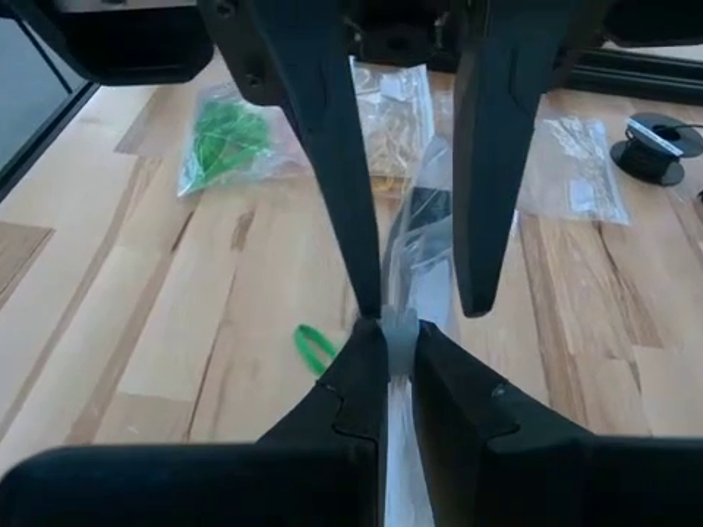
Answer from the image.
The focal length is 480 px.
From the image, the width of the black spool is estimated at 5.6 cm.
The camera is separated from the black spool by 42.5 cm.
